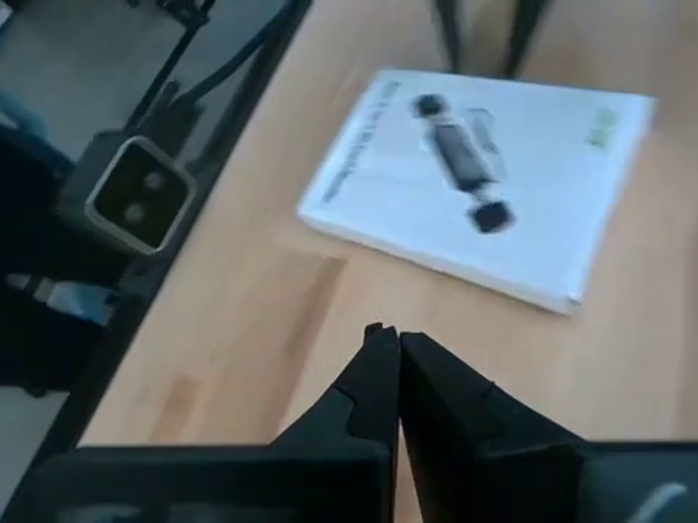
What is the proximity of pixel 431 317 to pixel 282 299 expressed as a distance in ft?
0.216

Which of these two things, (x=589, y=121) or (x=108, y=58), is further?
(x=108, y=58)

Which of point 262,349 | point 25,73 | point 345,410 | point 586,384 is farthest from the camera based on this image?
point 25,73

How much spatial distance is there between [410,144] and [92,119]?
1.798 metres

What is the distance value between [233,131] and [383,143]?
10.6 centimetres

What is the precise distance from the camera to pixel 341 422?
6.3cm

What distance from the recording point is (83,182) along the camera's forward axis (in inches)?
8.10

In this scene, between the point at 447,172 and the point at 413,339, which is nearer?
the point at 413,339

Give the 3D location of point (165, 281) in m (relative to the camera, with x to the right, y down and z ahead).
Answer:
(-0.092, 0.010, 0.237)

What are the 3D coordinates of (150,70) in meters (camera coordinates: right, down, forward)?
(-0.699, -0.674, 1.671)

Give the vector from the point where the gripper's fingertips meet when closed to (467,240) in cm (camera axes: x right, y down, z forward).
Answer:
(3.0, -2.7, 5.9)

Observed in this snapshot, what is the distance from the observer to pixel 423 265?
0.183 m

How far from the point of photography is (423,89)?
20.6 cm

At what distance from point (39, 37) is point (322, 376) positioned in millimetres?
2676

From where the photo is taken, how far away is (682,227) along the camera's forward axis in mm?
155

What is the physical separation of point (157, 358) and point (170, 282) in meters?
0.038

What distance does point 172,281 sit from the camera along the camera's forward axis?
9.21 inches

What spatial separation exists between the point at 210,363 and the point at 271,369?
31 millimetres

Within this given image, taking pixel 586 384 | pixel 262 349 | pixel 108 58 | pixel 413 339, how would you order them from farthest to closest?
pixel 108 58, pixel 262 349, pixel 586 384, pixel 413 339

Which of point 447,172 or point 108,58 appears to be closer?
point 447,172

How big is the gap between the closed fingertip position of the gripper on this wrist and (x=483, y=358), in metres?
0.063

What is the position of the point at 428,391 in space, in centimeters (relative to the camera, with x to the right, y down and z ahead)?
(1.3, 2.1, 7.5)

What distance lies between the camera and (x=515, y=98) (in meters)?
0.186

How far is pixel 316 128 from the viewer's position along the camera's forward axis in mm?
243

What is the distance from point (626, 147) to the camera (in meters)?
0.159

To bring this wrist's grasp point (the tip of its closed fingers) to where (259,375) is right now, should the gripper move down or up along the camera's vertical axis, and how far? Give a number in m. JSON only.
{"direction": "down", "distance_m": 0.027}

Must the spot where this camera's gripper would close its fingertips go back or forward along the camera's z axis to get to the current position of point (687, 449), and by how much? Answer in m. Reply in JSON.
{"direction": "back", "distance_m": 0.075}
